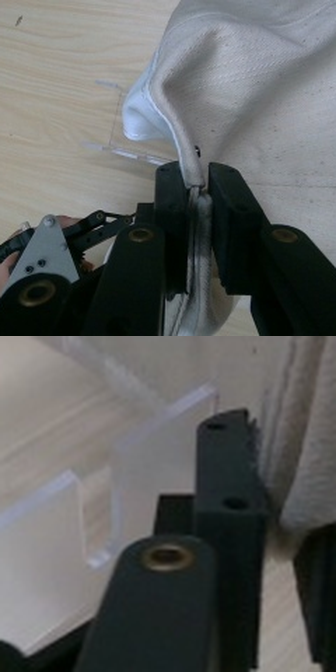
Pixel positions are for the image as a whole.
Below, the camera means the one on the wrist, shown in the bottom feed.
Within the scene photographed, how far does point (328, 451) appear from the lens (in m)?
0.081

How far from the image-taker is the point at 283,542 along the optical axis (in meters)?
0.097

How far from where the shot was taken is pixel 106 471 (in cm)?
20.9

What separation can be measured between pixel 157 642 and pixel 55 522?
74mm

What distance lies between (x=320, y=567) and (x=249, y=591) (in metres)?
0.011

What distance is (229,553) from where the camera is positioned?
0.278ft

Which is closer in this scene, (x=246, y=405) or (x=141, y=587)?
(x=141, y=587)

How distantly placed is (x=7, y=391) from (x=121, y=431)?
4.3 centimetres

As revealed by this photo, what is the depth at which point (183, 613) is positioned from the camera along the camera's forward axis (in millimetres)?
68

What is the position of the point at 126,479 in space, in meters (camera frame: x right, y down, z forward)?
(-0.008, -0.005, 0.132)

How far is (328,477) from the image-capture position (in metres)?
0.084

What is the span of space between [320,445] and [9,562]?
76mm

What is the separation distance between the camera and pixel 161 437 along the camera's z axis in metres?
0.130

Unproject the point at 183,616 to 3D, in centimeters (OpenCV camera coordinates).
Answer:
(0.2, 1.2, 6.7)

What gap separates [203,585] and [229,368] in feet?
0.224

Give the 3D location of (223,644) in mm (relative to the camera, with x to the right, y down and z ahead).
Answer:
(8, 20, 88)

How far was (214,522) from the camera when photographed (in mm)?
84

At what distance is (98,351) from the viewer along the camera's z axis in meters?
0.182
